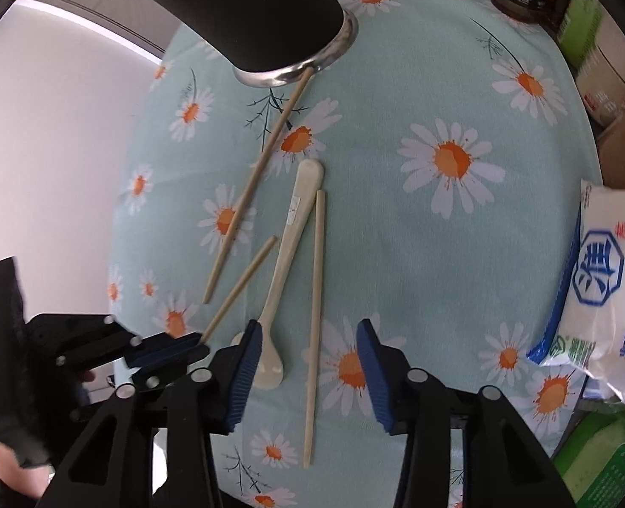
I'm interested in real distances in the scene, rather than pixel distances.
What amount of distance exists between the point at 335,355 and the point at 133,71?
173.6cm

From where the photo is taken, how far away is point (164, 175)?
21.9cm

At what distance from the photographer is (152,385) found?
12.8cm

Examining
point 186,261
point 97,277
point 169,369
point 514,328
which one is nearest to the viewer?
point 514,328

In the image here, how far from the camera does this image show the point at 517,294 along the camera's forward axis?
4.32 inches

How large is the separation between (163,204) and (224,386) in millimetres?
203

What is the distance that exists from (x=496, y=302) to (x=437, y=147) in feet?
0.31

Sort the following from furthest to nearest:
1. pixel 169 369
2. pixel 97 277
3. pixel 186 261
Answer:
pixel 97 277 > pixel 186 261 > pixel 169 369

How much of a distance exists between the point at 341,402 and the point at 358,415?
0.01 m

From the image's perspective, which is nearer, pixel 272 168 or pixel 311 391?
pixel 311 391

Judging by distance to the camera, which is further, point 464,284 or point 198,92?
point 198,92

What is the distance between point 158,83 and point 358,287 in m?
0.36

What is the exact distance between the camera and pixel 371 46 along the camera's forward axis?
0.486 feet

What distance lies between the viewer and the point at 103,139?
3.088ft

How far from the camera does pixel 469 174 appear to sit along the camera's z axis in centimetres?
12.4

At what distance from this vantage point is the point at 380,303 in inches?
5.51

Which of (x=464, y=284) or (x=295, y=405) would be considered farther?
(x=295, y=405)

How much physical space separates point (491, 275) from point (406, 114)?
107mm

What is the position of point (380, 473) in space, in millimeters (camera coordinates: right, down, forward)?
(49, 151, 128)

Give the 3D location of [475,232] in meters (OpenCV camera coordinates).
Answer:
(0.088, -0.012, 0.122)

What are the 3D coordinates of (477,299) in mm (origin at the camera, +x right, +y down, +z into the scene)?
(89, 24, 120)

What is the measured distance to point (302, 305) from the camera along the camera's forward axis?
15.8 centimetres

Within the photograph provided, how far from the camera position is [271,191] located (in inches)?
6.72
